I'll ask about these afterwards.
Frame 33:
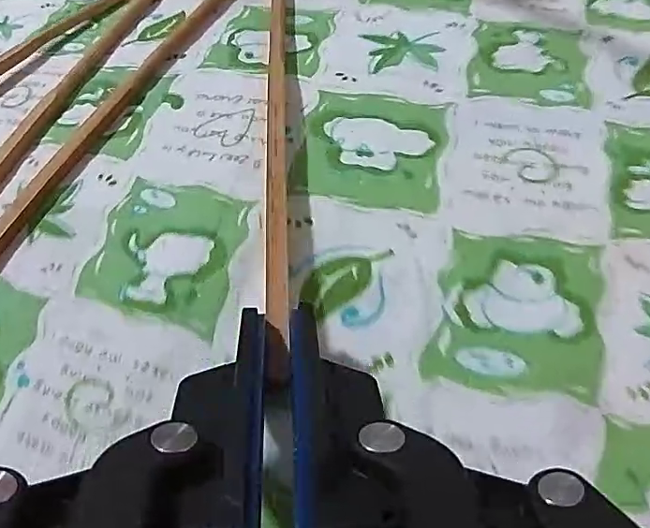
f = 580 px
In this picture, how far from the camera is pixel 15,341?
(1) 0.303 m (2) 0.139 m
2
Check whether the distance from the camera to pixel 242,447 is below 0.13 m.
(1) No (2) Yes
2
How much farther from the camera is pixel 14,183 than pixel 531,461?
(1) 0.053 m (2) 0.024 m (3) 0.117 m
1
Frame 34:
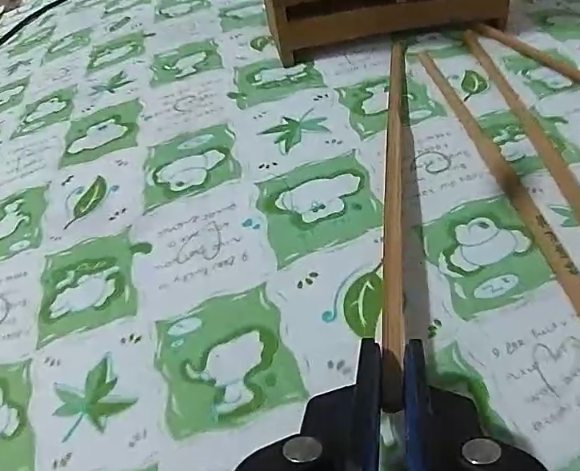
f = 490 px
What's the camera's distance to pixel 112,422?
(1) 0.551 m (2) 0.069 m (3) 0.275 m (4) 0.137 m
4
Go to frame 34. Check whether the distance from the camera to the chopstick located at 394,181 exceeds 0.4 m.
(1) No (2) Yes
1
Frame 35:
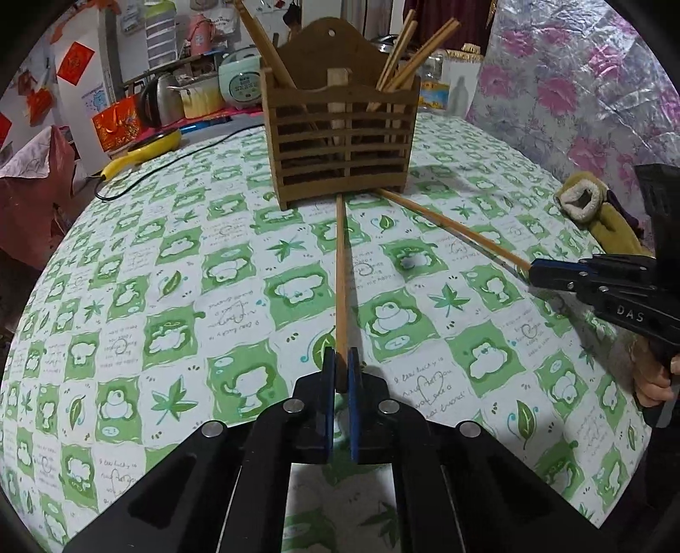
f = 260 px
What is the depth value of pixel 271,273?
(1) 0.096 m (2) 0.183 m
2
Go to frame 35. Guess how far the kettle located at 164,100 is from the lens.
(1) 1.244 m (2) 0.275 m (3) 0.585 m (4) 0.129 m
3
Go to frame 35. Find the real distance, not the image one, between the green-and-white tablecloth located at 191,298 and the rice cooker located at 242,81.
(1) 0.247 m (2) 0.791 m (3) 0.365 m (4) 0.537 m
2
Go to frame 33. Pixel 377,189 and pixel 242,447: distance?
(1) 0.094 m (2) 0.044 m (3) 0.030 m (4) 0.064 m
1
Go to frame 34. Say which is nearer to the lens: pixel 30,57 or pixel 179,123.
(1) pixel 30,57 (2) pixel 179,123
2
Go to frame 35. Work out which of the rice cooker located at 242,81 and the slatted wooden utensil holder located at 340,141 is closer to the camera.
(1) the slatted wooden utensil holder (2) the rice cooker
1
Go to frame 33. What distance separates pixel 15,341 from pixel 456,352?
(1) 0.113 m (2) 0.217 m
1
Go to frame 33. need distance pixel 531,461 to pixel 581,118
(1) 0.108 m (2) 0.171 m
1
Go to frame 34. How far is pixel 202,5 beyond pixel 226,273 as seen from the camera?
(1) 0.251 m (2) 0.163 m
2
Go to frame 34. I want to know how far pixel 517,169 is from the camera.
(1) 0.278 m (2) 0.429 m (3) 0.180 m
3
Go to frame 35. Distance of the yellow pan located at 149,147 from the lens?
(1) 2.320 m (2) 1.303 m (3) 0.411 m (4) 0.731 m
3
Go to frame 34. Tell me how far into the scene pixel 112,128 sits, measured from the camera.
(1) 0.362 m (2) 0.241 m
2
